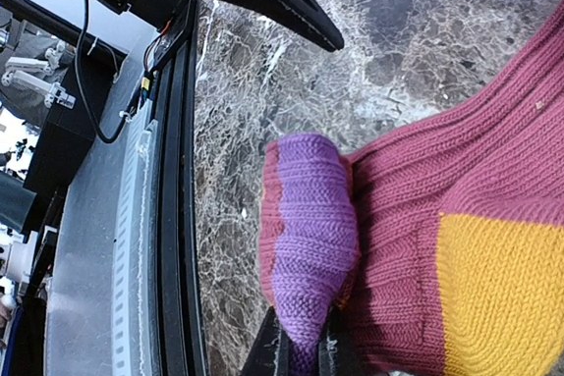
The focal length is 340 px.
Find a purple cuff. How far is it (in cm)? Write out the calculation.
Position in the image: (310, 209)
Endpoints: (275, 258), (356, 262)
Size in the image = √((356 − 275)² + (262 − 258)²) = 81 px
Actual size ≈ 2.1 cm
Depth = focal length × actual size / size in the image = 340 × 2.1 / 81 = 8.8 cm
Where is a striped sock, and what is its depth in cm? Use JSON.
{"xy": [491, 199], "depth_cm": 6.9}
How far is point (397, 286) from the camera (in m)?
0.082
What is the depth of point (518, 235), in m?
0.052
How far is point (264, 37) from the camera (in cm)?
20.9
